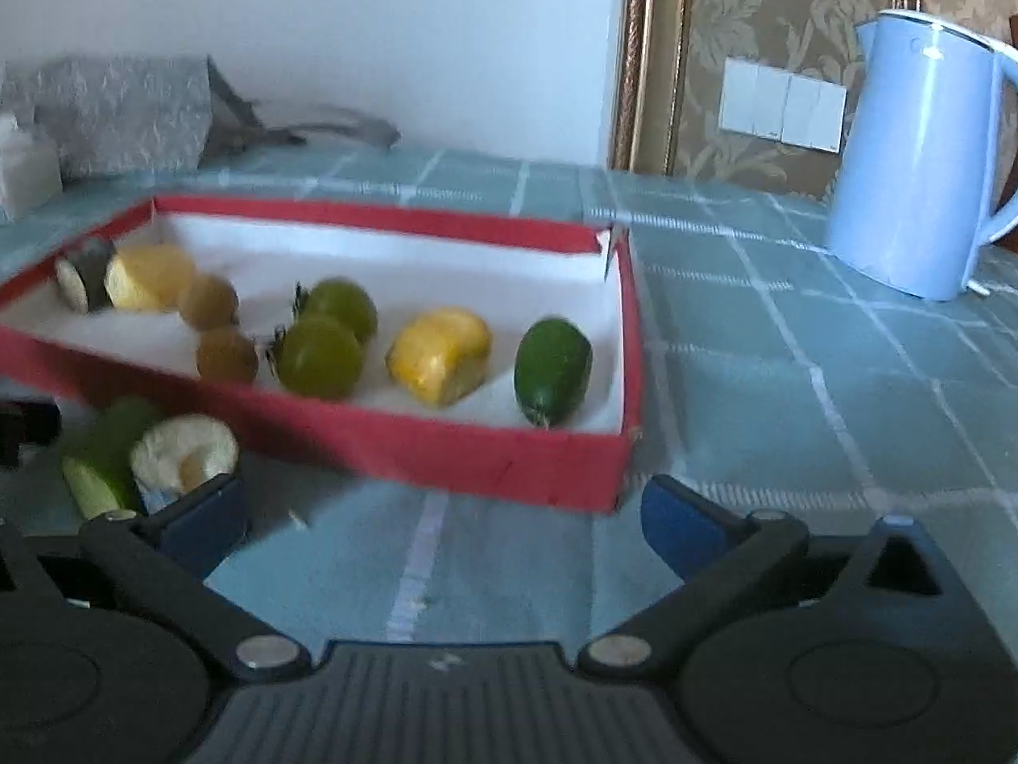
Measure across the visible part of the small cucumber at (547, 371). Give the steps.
Actual size ≈ 3.0 cm
Edges: (514, 366), (589, 379)
Size in pixels = √((589 - 514)² + (379 - 366)²) = 76 px
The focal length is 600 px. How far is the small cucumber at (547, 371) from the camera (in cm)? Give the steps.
Distance = focal length · actual size / size in pixels = 600 · 3.0 / 76 = 23.7 cm
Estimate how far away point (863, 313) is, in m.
0.35
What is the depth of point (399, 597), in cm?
16.6
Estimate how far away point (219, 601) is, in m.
0.07
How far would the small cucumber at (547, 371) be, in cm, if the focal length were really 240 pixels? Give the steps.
Distance = focal length · actual size / size in pixels = 240 · 3.0 / 76 = 9.5 cm
